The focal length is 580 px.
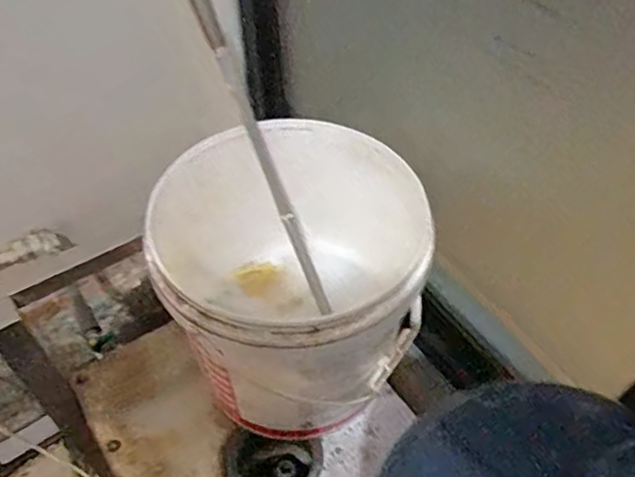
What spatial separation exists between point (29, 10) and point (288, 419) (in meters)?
0.580

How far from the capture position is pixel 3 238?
3.530 feet

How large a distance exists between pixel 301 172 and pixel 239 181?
0.303 feet

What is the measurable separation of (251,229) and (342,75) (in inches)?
14.71

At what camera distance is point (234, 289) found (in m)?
0.815

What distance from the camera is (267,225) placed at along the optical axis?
2.637 ft

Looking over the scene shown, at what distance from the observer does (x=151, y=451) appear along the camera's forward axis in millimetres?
781

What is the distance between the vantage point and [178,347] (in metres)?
0.908

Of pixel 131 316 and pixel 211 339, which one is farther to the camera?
pixel 131 316

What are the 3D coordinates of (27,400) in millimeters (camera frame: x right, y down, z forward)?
(-644, 359, 1317)

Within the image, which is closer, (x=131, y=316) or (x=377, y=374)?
(x=377, y=374)

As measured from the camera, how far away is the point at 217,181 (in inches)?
28.36

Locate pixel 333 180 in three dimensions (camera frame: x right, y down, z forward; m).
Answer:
(0.022, -0.078, 0.782)

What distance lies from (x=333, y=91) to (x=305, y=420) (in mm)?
584

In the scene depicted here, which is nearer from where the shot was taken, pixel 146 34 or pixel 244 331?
pixel 244 331

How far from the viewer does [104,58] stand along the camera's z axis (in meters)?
0.922

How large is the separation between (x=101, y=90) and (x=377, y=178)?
1.804ft

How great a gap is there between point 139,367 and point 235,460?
209mm

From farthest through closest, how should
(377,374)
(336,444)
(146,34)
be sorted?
(146,34) → (336,444) → (377,374)

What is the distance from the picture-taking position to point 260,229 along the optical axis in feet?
2.643

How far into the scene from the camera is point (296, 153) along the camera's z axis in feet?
2.508

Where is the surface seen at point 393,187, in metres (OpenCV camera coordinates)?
(0.099, -0.066, 0.751)

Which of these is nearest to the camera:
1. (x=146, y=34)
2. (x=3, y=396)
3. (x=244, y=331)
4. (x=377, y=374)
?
(x=244, y=331)
